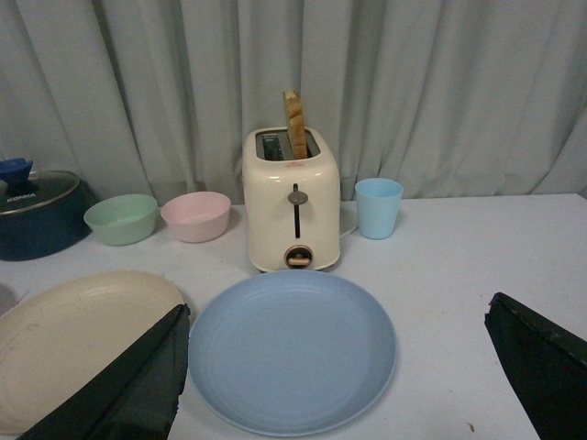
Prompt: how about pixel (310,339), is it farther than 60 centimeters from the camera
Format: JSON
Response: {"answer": false}

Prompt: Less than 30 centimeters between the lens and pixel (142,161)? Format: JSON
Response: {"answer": false}

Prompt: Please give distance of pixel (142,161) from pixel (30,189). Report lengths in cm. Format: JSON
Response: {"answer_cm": 18.4}

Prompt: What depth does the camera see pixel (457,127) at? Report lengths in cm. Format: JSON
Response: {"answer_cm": 64.7}

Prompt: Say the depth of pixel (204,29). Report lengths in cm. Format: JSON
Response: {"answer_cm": 54.0}

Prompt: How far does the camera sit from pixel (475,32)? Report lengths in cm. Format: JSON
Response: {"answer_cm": 56.3}

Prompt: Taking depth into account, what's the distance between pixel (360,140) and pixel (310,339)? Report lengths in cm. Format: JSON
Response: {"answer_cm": 38.2}

